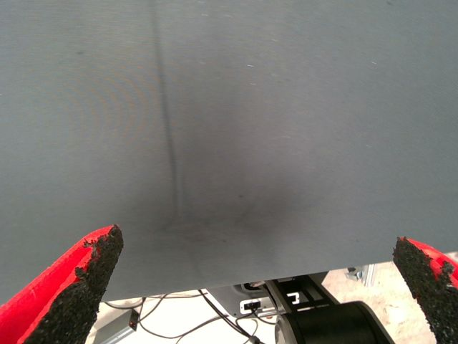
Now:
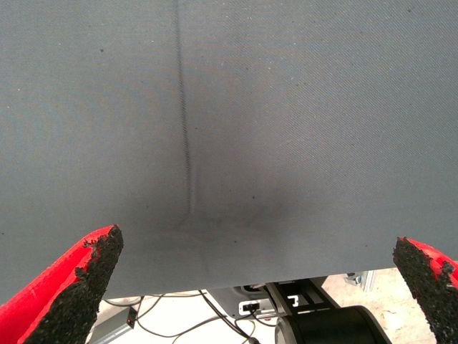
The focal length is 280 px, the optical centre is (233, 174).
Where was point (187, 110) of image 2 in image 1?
[168, 110]
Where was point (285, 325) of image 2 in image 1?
[284, 323]
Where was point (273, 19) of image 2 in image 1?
[251, 16]
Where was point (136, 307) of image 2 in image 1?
[138, 309]
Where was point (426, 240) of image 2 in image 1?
[417, 234]
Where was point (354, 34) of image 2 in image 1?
[335, 28]
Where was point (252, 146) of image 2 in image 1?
[237, 144]
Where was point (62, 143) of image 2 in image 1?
[44, 147]
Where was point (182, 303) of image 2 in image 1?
[184, 304]
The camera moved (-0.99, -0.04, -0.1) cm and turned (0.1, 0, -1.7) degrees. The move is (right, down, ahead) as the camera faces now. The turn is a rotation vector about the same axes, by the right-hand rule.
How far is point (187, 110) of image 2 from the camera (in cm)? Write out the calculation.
Match in image 1: (168, 110)
Lens distortion: small
With the camera's turn undone = (168, 110) rotated by (-0.1, 0, 1.7) degrees = (170, 109)
Disparity in x = 170 - 187 = -17 px
Pixels from centre = 170 - 233 = -63 px
Depth = (focal length * move right - pixels from centre * move ahead) / disparity = (280 * (-0.99) - (-63) * (-0.1)) / (-17) = (-277.2 - 6.3) / (-17) = -283.5 / (-17) = 16.7 cm
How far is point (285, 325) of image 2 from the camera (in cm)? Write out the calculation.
Match in image 1: (284, 323)
Lens distortion: small
With the camera's turn undone = (284, 323) rotated by (-0.1, 0, 1.7) degrees = (280, 325)
Disparity in x = 280 - 285 = -5 px, too small to triangulate
Depth ~ 49.0 cm
